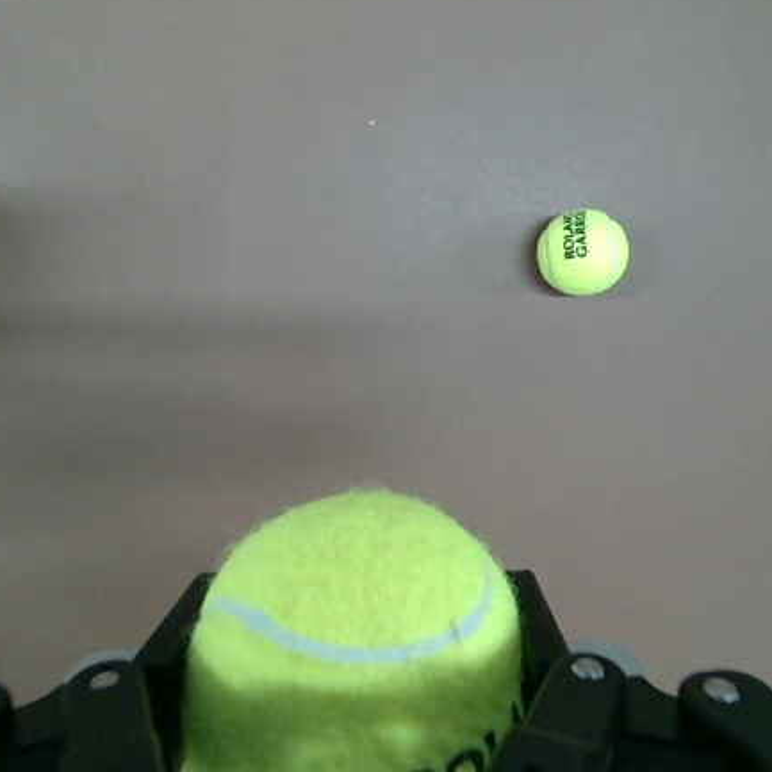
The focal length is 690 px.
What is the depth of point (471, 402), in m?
0.583
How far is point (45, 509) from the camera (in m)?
0.584
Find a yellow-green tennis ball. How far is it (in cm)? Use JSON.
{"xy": [357, 646], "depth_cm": 10.7}
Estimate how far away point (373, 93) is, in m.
0.546
